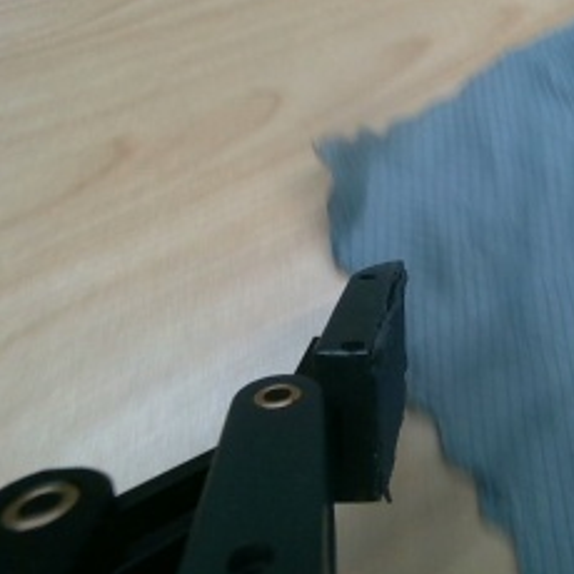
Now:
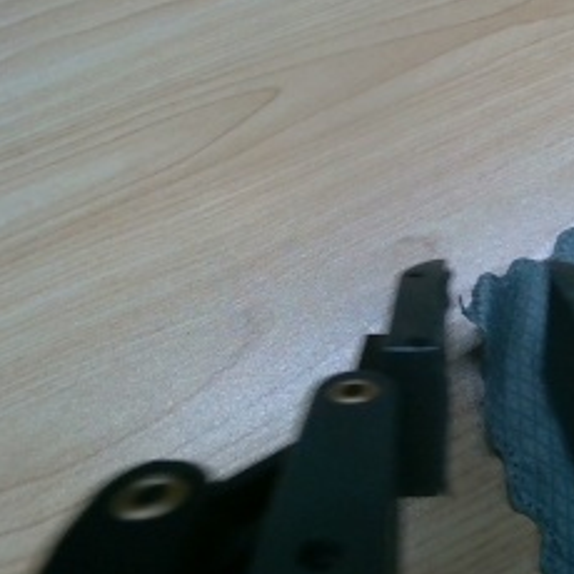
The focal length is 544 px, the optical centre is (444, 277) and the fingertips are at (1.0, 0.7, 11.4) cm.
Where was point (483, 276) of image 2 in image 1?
[330, 139]
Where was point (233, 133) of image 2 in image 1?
[105, 17]
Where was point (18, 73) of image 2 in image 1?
out of view
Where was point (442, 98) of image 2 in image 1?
out of view
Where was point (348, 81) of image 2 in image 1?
out of view
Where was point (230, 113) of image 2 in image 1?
[102, 2]
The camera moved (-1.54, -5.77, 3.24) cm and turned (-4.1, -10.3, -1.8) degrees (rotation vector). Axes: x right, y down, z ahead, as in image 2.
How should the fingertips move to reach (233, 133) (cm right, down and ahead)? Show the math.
Match in image 1: (105, 17)
Lens distortion: small
Without the rotation = (105, 17) rotated by (4.1, 10.3, 1.8) degrees = (227, -16)
Disparity in y = -16 - 133 = -149 px
Pixels from centre = -16 - 277 = -293 px
Depth = (focal length × move down - pixels from centre × move ahead) / disparity = (544 × (-5.77) - (-293) × 3.24) / (-149) = (-3138.88 - (-949.32)) / (-149) = -2189.56 / (-149) = 14.7 cm
Right of the camera = (x - centre x) × depth / focal length = (233 - 444) × 14.7 / 544 = -5.7 cm
Down from the camera = (y - centre y) × depth / focal length = (133 - 277) × 14.7 / 544 = -3.9 cm
Offset = (right, down, depth) - fingertips = (-5.7, -3.9, 14.7) - (1.0, 0.7, 11.4) = (-6.7, -4.6, 3.3) cm
If I closed now, would that point be between the fingertips? no
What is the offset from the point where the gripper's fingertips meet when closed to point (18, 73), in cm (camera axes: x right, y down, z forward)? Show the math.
Match in image 1: out of view, so can't triangulate
Depth by eye ≈ 15.9 cm
Right of the camera ≈ -12.6 cm
Down from the camera ≈ -6.0 cm
Offset = (right, down, depth) - fingertips = (-12.6, -6.0, 15.9) - (1.0, 0.7, 11.4) = (-13.6, -6.7, 4.5) cm
If I closed now, would that point be between the fingertips? no
